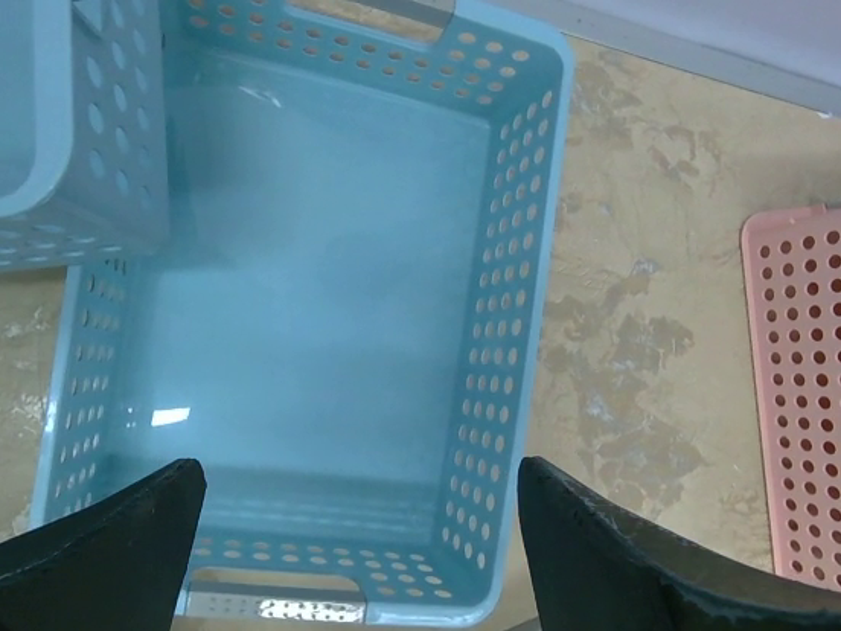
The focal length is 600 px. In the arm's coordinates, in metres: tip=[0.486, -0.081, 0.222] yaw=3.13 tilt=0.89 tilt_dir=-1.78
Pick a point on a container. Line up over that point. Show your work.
Container: pixel (9, 166)
Going straight down, the gripper lands at: (291, 425)
Gap right in the picture ≈ -0.148 m
Gap up in the picture ≈ 0.134 m
Picture right, in the arm's axes = (cos(yaw), sin(yaw)) = (cos(3.13), sin(3.13)) = (-1.000, 0.012)
Picture up, in the arm's axes = (-sin(yaw), cos(yaw)) = (-0.012, -1.000)
Move = gap right × picture right + gap up × picture up = -0.148 × (-1.000, 0.012) + 0.134 × (-0.012, -1.000) = (0.146, -0.136) m
Goal = tip + move = (0.486, -0.081) + (0.146, -0.136) = (0.632, -0.217) m
Length of the move = √(0.146² + (-0.136)²) = 0.200 m
Lined up before the move (within 0.02 m)? 0.200 ≥ 0.02, so no
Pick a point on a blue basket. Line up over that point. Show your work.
Blue basket: pixel (328, 342)
Going straight down, the gripper lands at: (291, 425)
Gap right in the picture ≈ 0.020 m
Gap up in the picture ≈ 0.048 m
Picture right, in the arm's axes = (cos(yaw), sin(yaw)) = (cos(3.13), sin(3.13)) = (-1.000, 0.012)
Picture up, in the arm's axes = (-sin(yaw), cos(yaw)) = (-0.012, -1.000)
Move = gap right × picture right + gap up × picture up = 0.020 × (-1.000, 0.012) + 0.048 × (-0.012, -1.000) = (-0.021, -0.048) m
Goal = tip + move = (0.486, -0.081) + (-0.021, -0.048) = (0.465, -0.129) m
Length of the move = √((-0.021)² + (-0.048)²) = 0.052 m
Lined up before the move (within 0.02 m)? 0.052 ≥ 0.02, so no
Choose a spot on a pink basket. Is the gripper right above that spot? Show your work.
Pink basket: pixel (805, 255)
Going straight down, the gripper lands at: (291, 425)
Gap right in the picture ≈ 0.321 m
Gap up in the picture ≈ 0.108 m
Picture right, in the arm's axes = (cos(yaw), sin(yaw)) = (cos(3.13), sin(3.13)) = (-1.000, 0.012)
Picture up, in the arm's axes = (-sin(yaw), cos(yaw)) = (-0.012, -1.000)
Move = gap right × picture right + gap up × picture up = 0.321 × (-1.000, 0.012) + 0.108 × (-0.012, -1.000) = (-0.322, -0.104) m
Goal = tip + move = (0.486, -0.081) + (-0.322, -0.104) = (0.164, -0.185) m
Length of the move = √((-0.322)² + (-0.104)²) = 0.338 m
Lined up (within 0.02 m)? 0.338 ≥ 0.02, so no
